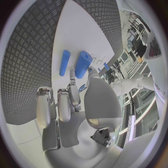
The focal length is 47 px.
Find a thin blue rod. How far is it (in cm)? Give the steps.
Position in the image: (64, 62)
Edges: (61, 76), (67, 50)
Apparent size = √((67 − 61)² + (76 − 50)²) = 27 px
True size ≈ 5.0 cm
Distance = focal length × true size ÷ apparent size = 47 × 5.0 ÷ 27 = 8.7 cm
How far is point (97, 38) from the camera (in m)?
0.10
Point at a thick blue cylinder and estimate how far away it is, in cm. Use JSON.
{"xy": [83, 64], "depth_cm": 10.9}
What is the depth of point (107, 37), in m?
0.12
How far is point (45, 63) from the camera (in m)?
0.08
